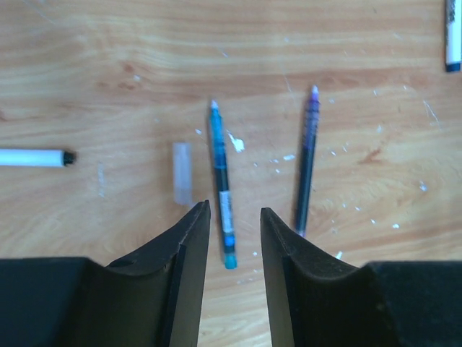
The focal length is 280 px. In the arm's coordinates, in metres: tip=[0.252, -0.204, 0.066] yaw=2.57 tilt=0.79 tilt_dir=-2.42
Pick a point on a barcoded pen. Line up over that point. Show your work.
Barcoded pen: at (308, 144)
Where the gripper would land: (215, 193)
Offset right in the picture ≈ 0.068 m
Offset up in the picture ≈ 0.035 m
Picture right, in the arm's axes = (cos(yaw), sin(yaw)) = (cos(2.57), sin(2.57)) = (-0.841, 0.541)
Picture up, in the arm's axes = (-sin(yaw), cos(yaw)) = (-0.541, -0.841)
Move = offset right * picture right + offset up * picture up = 0.068 * (-0.841, 0.541) + 0.035 * (-0.541, -0.841) = (-0.076, 0.007) m
Goal = tip + move = (0.252, -0.204) + (-0.076, 0.007) = (0.176, -0.197) m
Distance to move = sqrt((-0.076)^2 + 0.007^2) = 0.076 m
Already lined up (within 0.02 m)? 0.076 >= 0.02, so no
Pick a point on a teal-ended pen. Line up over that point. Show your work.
Teal-ended pen: at (220, 166)
Where the gripper would land: (215, 193)
Offset right in the picture ≈ 0.003 m
Offset up in the picture ≈ 0.020 m
Picture right, in the arm's axes = (cos(yaw), sin(yaw)) = (cos(2.57), sin(2.57)) = (-0.841, 0.541)
Picture up, in the arm's axes = (-sin(yaw), cos(yaw)) = (-0.541, -0.841)
Move = offset right * picture right + offset up * picture up = 0.003 * (-0.841, 0.541) + 0.020 * (-0.541, -0.841) = (-0.013, -0.015) m
Goal = tip + move = (0.252, -0.204) + (-0.013, -0.015) = (0.239, -0.219) m
Distance to move = sqrt((-0.013)^2 + (-0.015)^2) = 0.01985 m
Already lined up (within 0.02 m)? 0.01985 < 0.02, so yes
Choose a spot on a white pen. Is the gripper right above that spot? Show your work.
White pen: at (42, 158)
Where the gripper would land: (215, 193)
Offset right in the picture ≈ -0.105 m
Offset up in the picture ≈ 0.025 m
Picture right, in the arm's axes = (cos(yaw), sin(yaw)) = (cos(2.57), sin(2.57)) = (-0.841, 0.541)
Picture up, in the arm's axes = (-sin(yaw), cos(yaw)) = (-0.541, -0.841)
Move = offset right * picture right + offset up * picture up = -0.105 * (-0.841, 0.541) + 0.025 * (-0.541, -0.841) = (0.075, -0.078) m
Goal = tip + move = (0.252, -0.204) + (0.075, -0.078) = (0.327, -0.282) m
Distance to move = sqrt(0.075^2 + (-0.078)^2) = 0.108 m
Lined up (within 0.02 m)? 0.108 >= 0.02, so no
